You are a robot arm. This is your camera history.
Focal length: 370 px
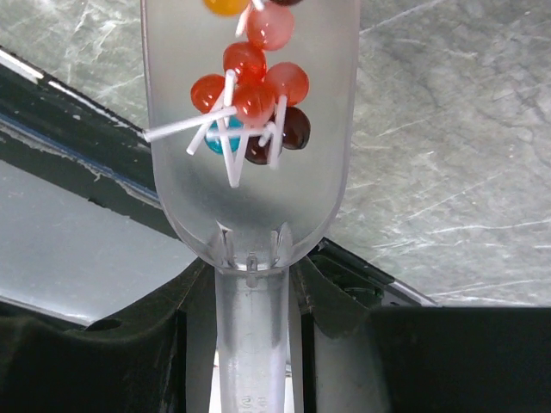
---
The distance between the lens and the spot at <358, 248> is 39 cm.
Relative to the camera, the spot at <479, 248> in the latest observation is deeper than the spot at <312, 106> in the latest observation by 24 cm.
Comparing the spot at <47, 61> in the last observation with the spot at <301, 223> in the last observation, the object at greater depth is the spot at <47, 61> in the last observation.
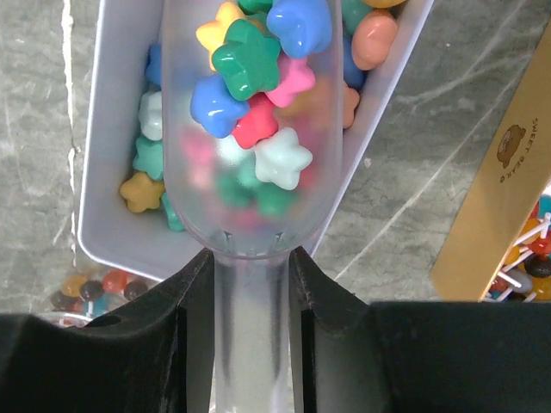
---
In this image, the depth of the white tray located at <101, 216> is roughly 17 cm.
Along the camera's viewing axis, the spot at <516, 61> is 17 cm out.
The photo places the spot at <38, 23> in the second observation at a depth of 18 cm.
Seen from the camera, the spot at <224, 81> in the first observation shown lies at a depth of 11 cm.
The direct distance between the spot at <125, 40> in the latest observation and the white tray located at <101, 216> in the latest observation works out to 8 cm.
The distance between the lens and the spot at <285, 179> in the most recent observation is 12 cm.
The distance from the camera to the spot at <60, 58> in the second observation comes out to 19 cm.
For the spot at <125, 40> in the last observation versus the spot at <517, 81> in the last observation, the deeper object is the spot at <517, 81> in the last observation.
